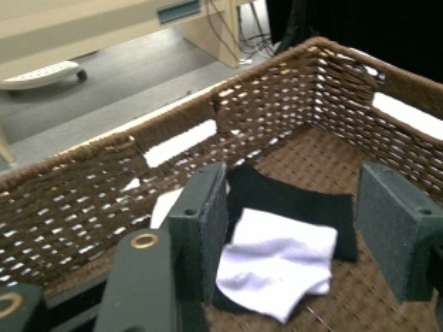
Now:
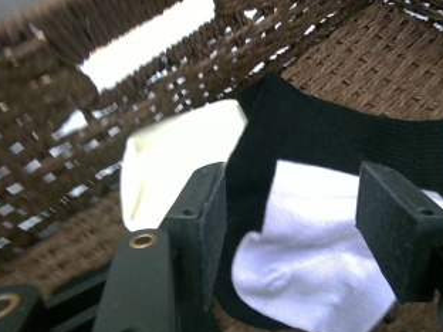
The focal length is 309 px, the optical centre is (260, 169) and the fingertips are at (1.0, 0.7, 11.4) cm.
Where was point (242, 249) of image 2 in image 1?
[221, 255]
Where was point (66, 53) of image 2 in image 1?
[141, 147]
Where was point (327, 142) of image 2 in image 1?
[274, 201]
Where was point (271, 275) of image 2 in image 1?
[237, 272]
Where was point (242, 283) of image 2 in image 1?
[219, 276]
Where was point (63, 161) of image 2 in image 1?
[121, 205]
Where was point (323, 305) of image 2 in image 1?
[268, 293]
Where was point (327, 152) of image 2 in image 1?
[274, 206]
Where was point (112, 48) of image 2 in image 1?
[160, 147]
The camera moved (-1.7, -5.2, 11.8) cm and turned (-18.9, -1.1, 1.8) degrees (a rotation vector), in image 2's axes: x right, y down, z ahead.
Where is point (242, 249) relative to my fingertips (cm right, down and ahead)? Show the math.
Match in image 1: (221, 255)
Lens distortion: small
Without the rotation = (221, 255) rotated by (18.9, 1.1, -1.8) degrees = (229, 152)
Parallax in y = 152 - 249 = -97 px
Pixels from centre = 152 - 169 = -17 px
Depth = (focal length * move down - pixels from centre * move ahead) / parallax = (309 * (-5.2) - (-17) * 11.8) / (-97) = (-1606.8 - (-200.6)) / (-97) = -1406.2 / (-97) = 14.5 cm
Right of the camera = (x - centre x) * depth / focal length = (242 - 260) * 14.5 / 309 = -0.8 cm
Down from the camera = (y - centre y) * depth / focal length = (249 - 169) * 14.5 / 309 = 3.8 cm
Offset = (right, down, depth) - fingertips = (-0.8, 3.8, 14.5) - (1.0, 0.7, 11.4) = (-1.8, 3.1, 3.1) cm
Between the fingers? no
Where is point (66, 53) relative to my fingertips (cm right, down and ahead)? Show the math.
Match in image 1: (141, 147)
Lens distortion: small
Without the rotation = (141, 147) rotated by (18.9, 1.1, -1.8) degrees = (136, 43)
Parallax in x = 136 - 66 = 70 px
Pixels from centre = 136 - 260 = -124 px
Depth = (focal length * move right - pixels from centre * move ahead) / parallax = (309 * (-1.7) - (-124) * 11.8) / 70 = (-525.3 - (-1463.2)) / 70 = 937.9 / 70 = 13.4 cm
Right of the camera = (x - centre x) * depth / focal length = (66 - 260) * 13.4 / 309 = -8.4 cm
Down from the camera = (y - centre y) * depth / focal length = (53 - 169) * 13.4 / 309 = -5.0 cm
Offset = (right, down, depth) - fingertips = (-8.4, -5.0, 13.4) - (1.0, 0.7, 11.4) = (-9.4, -5.7, 2.0) cm
Between the fingers? no
